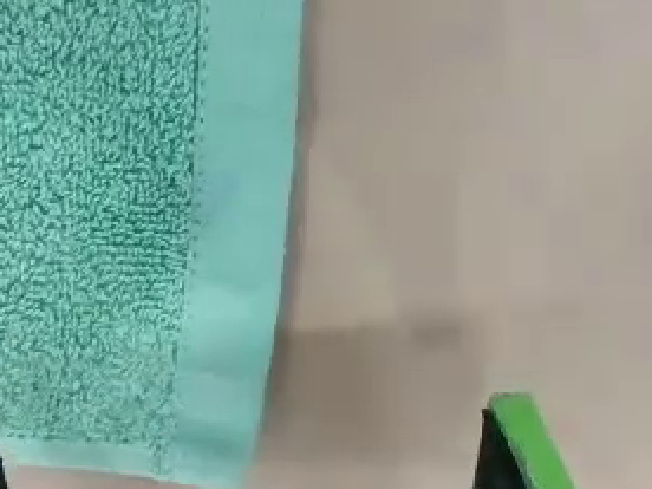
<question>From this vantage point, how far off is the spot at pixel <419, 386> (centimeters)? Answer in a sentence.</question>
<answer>Along the camera's viewing axis, the spot at pixel <419, 386> is 16.6cm out.</answer>
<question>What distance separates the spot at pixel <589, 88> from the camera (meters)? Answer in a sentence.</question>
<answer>From the lens, the spot at pixel <589, 88> is about 0.149m away.</answer>
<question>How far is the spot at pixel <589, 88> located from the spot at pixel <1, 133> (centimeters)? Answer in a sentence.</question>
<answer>The direct distance between the spot at pixel <589, 88> and the spot at pixel <1, 133> works out to 10.5cm.</answer>
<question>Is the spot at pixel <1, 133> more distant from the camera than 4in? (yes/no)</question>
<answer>Yes.</answer>
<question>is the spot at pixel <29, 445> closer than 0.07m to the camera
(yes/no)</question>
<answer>No.</answer>
